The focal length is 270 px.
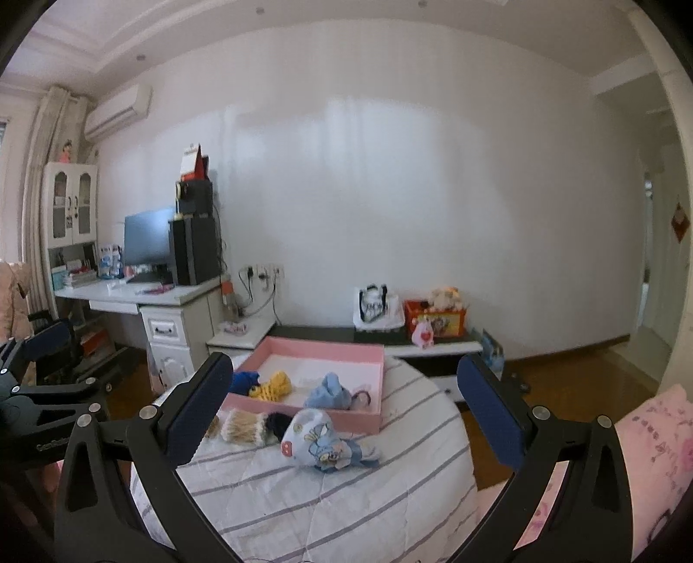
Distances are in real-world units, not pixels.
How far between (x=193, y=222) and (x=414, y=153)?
1.335m

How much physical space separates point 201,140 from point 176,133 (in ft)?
0.939

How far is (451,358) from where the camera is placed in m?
1.351

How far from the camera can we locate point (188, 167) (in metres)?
1.270

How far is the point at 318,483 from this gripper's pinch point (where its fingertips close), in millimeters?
277

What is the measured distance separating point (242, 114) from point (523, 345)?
2.608 metres

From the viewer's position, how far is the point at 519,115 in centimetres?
133.0

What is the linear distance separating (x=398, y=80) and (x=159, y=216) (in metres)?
1.799

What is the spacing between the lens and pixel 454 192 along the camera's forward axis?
4.863 ft

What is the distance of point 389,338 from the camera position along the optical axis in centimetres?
144.1

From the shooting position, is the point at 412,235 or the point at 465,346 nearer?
the point at 465,346

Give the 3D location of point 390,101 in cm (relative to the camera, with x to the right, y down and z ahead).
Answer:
(28.8, -110.9, 137.9)

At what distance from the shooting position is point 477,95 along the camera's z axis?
4.349 ft

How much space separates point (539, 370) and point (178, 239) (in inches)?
104.81

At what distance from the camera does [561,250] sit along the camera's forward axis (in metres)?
1.512

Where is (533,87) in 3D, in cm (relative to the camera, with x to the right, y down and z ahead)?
(147.0, -148.5, 125.4)

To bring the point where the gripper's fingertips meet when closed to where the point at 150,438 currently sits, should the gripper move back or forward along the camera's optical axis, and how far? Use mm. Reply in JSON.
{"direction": "back", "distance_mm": 80}

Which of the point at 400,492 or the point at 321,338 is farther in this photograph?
the point at 321,338

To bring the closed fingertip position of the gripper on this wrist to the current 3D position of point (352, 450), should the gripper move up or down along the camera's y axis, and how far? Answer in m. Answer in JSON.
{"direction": "down", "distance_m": 0.188}

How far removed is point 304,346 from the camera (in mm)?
633

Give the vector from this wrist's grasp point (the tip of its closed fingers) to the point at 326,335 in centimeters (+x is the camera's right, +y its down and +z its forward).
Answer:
(-9.9, 29.0, 140.6)

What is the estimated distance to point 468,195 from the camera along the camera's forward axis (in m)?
1.481

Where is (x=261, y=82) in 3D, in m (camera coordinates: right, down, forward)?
(-0.550, -1.322, 1.380)

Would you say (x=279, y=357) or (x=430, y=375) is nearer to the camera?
(x=279, y=357)

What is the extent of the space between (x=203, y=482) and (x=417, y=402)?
15.32 inches

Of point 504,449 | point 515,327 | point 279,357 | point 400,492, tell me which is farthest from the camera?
point 515,327

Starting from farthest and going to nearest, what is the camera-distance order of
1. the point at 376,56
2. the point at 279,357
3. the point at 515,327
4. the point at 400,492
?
the point at 515,327 → the point at 376,56 → the point at 279,357 → the point at 400,492
